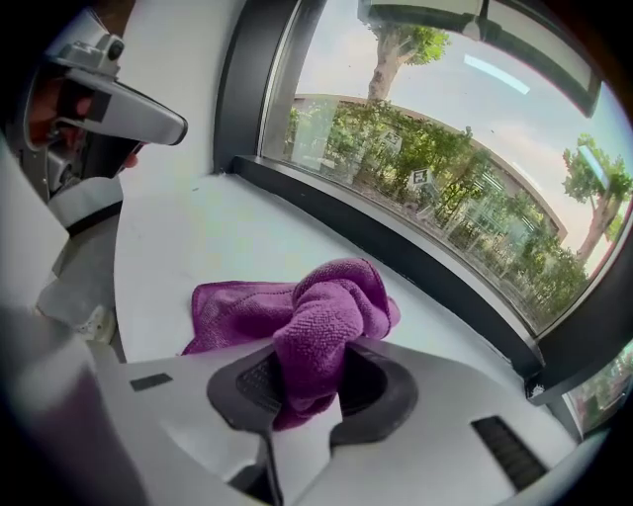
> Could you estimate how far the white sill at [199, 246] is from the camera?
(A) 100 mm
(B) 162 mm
B
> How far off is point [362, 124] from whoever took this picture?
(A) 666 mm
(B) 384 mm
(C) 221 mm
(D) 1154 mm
C
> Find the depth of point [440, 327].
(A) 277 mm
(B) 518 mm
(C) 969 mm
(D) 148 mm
D
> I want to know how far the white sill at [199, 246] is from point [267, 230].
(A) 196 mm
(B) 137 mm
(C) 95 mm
C
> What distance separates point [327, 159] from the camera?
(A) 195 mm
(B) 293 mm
B
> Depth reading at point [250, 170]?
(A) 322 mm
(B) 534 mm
A
